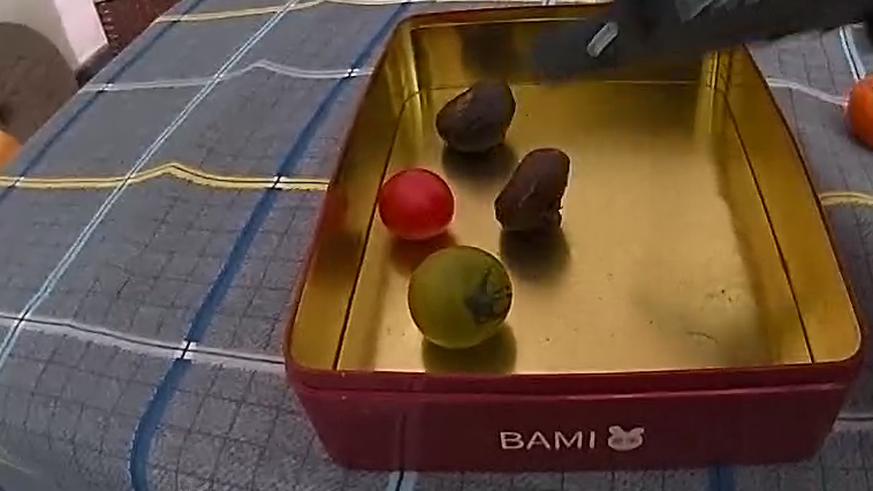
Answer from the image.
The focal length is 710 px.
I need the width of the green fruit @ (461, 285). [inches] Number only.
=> 1.4
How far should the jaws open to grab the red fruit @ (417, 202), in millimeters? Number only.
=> 31
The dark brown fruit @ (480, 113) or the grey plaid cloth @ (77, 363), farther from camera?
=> dark brown fruit
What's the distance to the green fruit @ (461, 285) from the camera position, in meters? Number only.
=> 0.240
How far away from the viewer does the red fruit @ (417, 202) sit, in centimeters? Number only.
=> 28.3
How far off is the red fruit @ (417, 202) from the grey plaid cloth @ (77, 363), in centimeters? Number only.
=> 16.6
